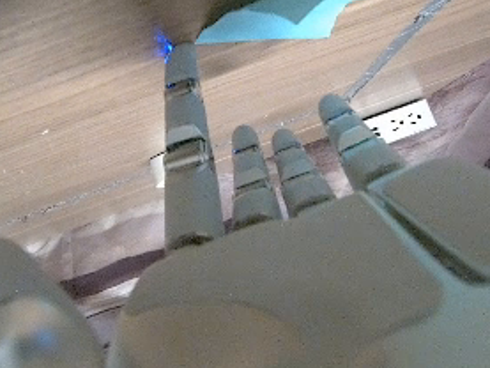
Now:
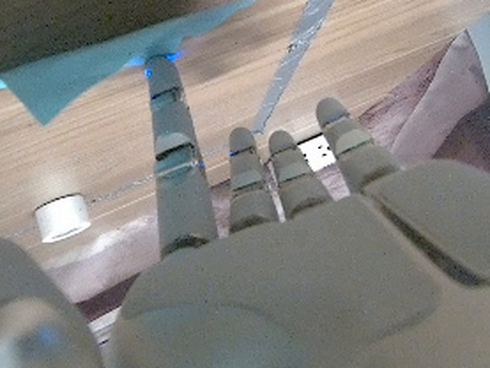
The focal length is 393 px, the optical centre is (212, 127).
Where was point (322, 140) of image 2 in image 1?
[395, 115]
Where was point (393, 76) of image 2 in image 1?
[483, 53]
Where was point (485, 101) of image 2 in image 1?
out of view
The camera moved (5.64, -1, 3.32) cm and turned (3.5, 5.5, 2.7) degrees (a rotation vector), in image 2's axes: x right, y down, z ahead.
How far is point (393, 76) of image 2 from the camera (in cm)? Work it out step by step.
In image 1: (483, 53)
Lens distortion: small, but non-square pixels can throw off triangulation
Depth by eye ≈ 44.9 cm
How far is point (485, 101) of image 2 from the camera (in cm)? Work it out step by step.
In image 1: out of view, so can't triangulate
Depth by eye ≈ 62.9 cm
